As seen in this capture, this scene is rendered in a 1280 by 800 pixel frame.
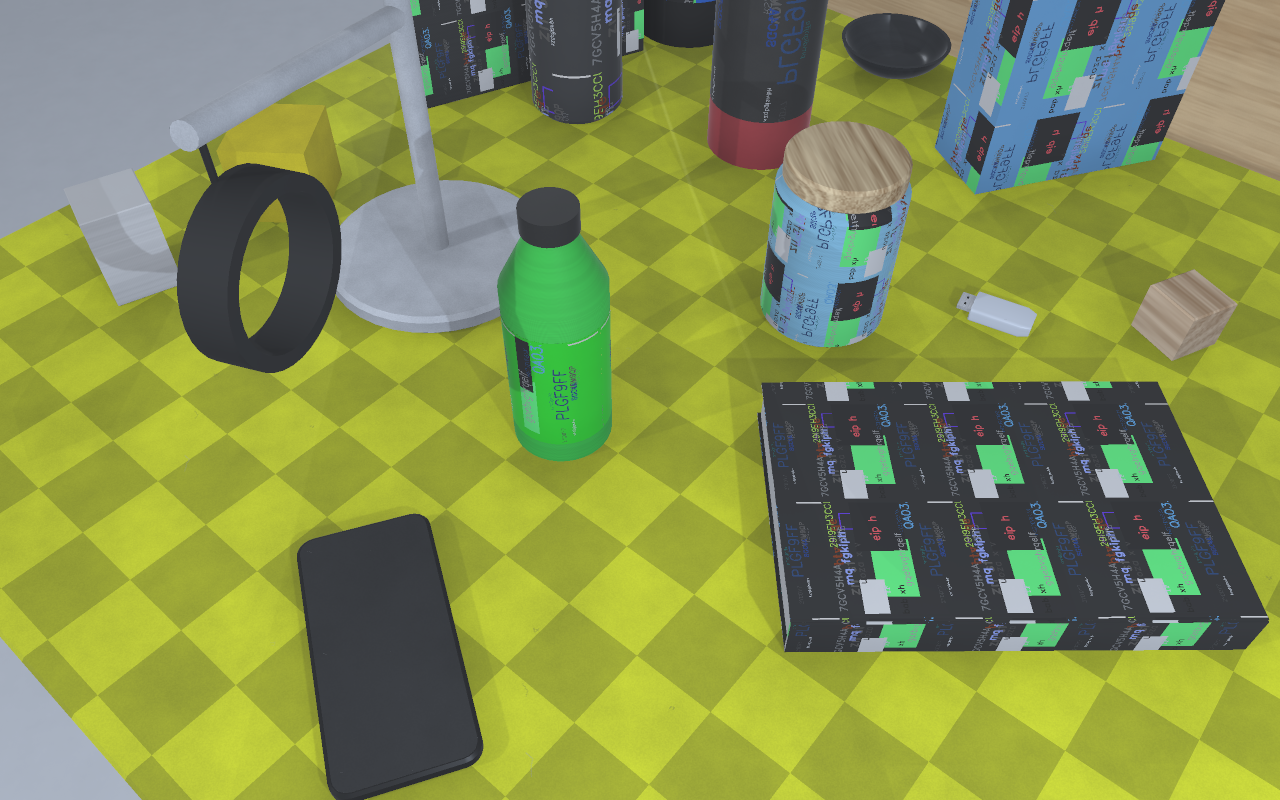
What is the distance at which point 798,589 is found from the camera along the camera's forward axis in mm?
501

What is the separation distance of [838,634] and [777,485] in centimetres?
8.5

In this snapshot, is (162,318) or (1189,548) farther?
(162,318)

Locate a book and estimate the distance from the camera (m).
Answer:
(994, 520), 0.529 m

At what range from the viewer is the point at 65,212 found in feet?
2.407

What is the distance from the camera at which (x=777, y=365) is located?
639mm

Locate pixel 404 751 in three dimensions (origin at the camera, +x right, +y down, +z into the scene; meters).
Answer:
(-0.105, 0.156, 0.465)

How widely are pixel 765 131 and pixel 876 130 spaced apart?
161 mm

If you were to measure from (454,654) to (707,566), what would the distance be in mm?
135

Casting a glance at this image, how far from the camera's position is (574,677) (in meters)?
0.499

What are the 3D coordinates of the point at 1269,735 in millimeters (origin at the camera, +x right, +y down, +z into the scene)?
(290, 155, 482)

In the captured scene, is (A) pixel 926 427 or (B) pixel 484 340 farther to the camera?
(B) pixel 484 340

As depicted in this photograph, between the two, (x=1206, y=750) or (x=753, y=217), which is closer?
(x=1206, y=750)

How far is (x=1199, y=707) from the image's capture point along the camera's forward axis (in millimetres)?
491

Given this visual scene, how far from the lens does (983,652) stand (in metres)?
0.509

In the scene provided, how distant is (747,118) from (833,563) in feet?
1.199

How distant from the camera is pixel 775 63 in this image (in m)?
0.710

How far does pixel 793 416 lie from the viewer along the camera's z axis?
57.5cm
